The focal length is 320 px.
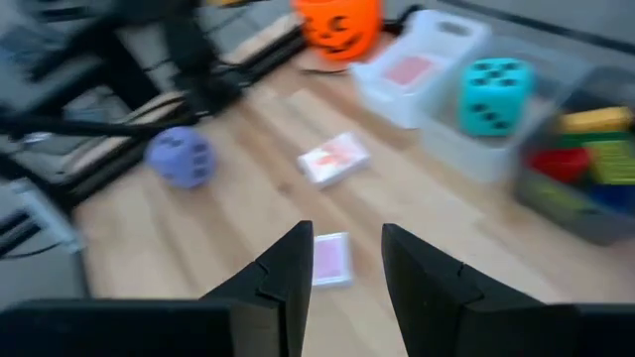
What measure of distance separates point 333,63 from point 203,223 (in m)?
0.413

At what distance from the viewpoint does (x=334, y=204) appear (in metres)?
0.482

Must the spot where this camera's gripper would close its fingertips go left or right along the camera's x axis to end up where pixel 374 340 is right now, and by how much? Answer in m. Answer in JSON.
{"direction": "right", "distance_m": 0.054}

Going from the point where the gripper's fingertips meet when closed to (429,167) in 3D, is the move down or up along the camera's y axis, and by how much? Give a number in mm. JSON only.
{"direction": "up", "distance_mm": 38}

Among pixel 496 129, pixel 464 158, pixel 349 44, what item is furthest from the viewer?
pixel 349 44

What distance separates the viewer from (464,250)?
1.302 feet

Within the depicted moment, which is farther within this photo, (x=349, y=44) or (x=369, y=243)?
(x=349, y=44)

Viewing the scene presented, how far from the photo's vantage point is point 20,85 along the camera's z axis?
2.797ft

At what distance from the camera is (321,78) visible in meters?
0.667

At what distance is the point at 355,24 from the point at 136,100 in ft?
2.392

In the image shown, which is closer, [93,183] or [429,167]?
[429,167]

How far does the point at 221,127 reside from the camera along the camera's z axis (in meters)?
0.656

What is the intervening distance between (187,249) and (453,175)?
418 millimetres

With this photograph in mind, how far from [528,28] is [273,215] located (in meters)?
2.102

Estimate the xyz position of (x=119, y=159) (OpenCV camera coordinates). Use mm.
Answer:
(-406, -43, 657)

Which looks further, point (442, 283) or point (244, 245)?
point (244, 245)

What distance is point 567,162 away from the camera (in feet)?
1.243

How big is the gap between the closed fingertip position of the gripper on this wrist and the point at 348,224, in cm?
35.3

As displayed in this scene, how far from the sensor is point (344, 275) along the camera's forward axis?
0.399 meters

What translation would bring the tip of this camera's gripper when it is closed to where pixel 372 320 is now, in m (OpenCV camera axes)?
(0.054, 0.147, 0.268)

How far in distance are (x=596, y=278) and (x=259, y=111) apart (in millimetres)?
576

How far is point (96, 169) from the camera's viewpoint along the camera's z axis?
656mm

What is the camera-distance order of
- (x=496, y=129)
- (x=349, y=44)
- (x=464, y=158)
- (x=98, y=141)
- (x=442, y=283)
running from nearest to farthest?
1. (x=442, y=283)
2. (x=464, y=158)
3. (x=496, y=129)
4. (x=349, y=44)
5. (x=98, y=141)

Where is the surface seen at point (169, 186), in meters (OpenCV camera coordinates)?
(-0.274, 0.013, 0.594)

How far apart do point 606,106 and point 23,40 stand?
143.2cm

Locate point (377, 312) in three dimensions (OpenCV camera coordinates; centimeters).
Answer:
(7.1, 15.7, 38.1)

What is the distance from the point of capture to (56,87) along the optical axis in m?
0.812
